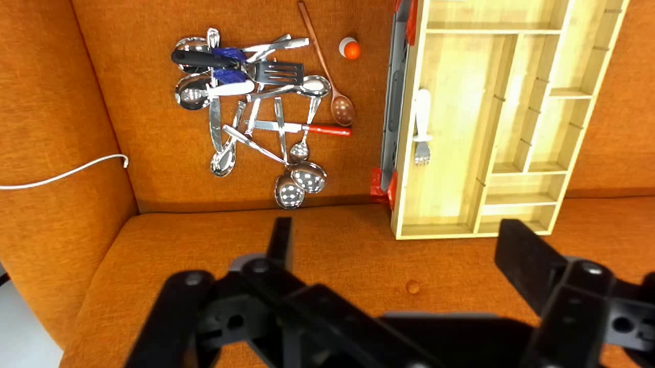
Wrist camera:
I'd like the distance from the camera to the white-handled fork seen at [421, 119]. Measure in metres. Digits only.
0.605
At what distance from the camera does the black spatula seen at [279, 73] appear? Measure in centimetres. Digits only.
68.1
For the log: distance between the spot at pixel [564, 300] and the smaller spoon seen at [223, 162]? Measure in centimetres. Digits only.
73.2
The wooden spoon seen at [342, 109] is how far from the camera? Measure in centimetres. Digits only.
71.9
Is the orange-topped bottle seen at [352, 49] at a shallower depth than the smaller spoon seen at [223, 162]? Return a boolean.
true
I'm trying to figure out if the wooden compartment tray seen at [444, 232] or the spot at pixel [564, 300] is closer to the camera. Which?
spot at pixel [564, 300]
